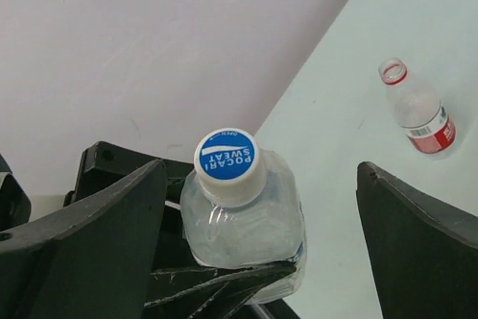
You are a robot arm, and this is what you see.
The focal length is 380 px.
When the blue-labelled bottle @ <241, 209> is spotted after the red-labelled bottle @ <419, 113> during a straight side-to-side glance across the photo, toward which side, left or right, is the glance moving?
Left.
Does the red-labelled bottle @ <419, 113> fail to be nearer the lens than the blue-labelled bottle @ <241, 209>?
Yes.
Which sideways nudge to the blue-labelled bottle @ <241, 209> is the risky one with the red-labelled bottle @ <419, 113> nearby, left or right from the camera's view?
Right.
